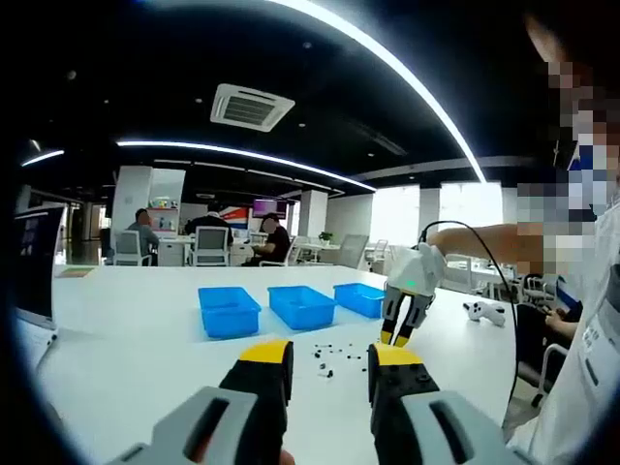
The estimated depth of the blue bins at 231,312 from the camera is 1.1 feet.
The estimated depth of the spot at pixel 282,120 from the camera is 8.1 feet.
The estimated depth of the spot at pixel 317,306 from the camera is 1.4 feet.
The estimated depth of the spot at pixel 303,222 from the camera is 16.2 feet.
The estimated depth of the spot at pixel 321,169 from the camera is 13.4 feet.
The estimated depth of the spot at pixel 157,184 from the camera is 8.8 feet.
